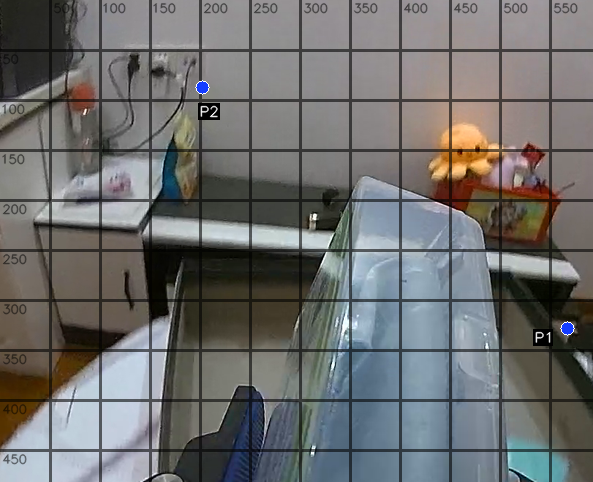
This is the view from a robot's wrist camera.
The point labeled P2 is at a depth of forty-eight inches.
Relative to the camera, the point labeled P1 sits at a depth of forty-five inches.
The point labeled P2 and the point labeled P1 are fifty inches apart.
